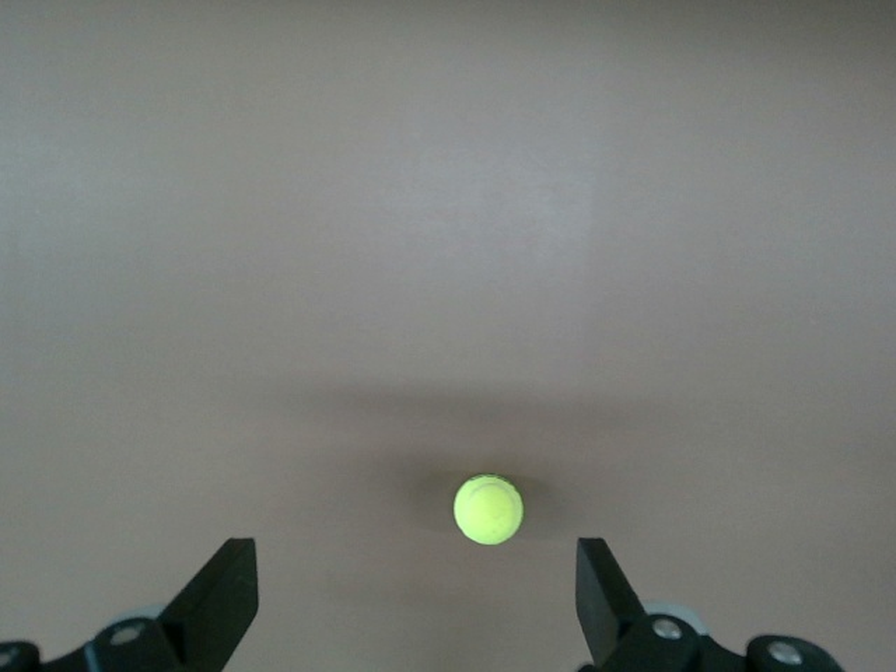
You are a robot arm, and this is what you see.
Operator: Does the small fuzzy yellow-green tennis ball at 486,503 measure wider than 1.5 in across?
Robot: Yep.
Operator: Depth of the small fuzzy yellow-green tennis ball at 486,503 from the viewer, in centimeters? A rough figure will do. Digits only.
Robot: 50
